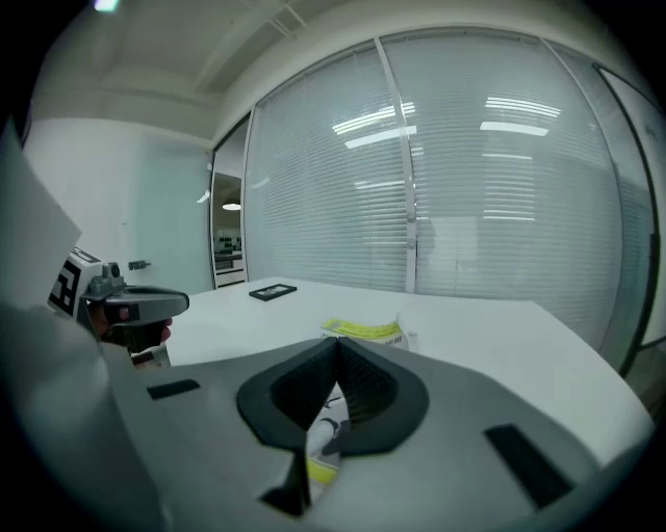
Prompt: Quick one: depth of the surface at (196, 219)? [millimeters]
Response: Estimated at 1293 millimeters.

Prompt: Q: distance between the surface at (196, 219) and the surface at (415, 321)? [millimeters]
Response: About 1992 millimeters.

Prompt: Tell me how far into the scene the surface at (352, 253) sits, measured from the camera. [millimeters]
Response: It's roughly 638 millimeters from the lens.

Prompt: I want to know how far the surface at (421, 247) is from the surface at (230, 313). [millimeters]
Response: I get 628 millimeters.

